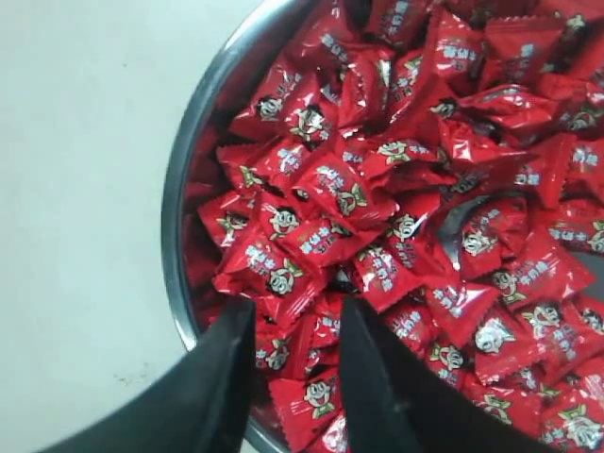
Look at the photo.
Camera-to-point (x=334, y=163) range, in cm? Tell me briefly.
About 18.6 cm.
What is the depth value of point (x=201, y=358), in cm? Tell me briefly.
8.5 cm.
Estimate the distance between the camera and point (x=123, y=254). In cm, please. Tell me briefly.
About 23.9 cm.
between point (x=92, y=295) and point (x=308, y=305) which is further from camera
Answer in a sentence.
It would be point (x=92, y=295).
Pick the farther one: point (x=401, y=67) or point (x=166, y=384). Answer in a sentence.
I think point (x=401, y=67).
